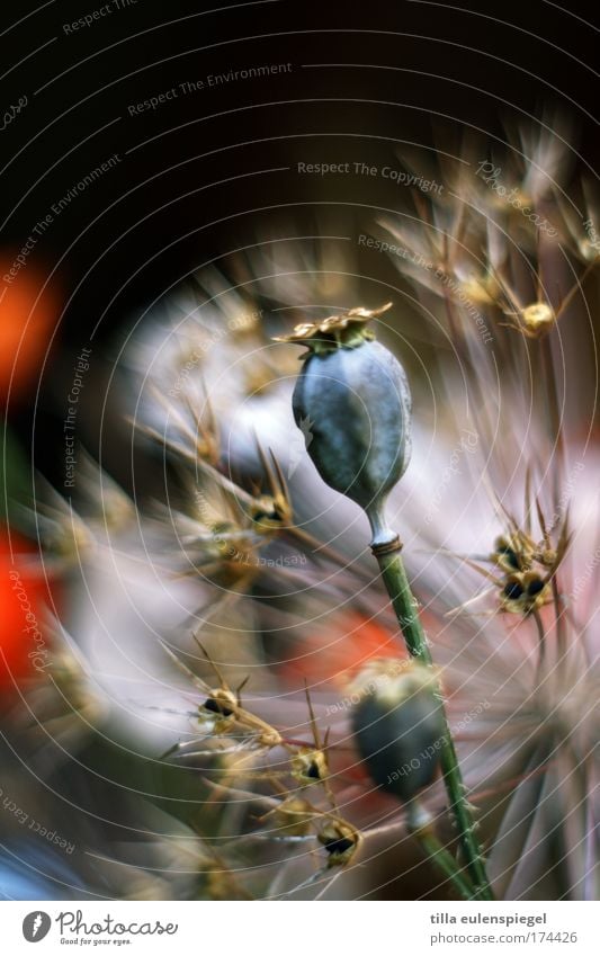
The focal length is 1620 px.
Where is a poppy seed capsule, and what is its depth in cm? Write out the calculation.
Location: (354, 411)
Edge pixels: (333, 316), (381, 542)
Span in pixels = sqrt((381 - 333)^2 + (542 - 316)^2) = 231 px
Physical span: about 4.4 cm
Distance = focal length * physical span / span in pixels = 1620 * 4.4 / 231 = 30.9 cm
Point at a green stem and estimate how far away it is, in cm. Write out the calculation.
Location: (447, 748)
Edge pixels: (386, 545), (487, 896)
Span in pixels = sqrt((487 - 386)^2 + (896 - 545)^2) = 365 px
Physical span: about 7.2 cm
Distance = focal length * physical span / span in pixels = 1620 * 7.2 / 365 = 32.0 cm
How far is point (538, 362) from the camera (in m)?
0.318
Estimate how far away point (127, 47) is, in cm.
31.8
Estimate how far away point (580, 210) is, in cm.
31.7
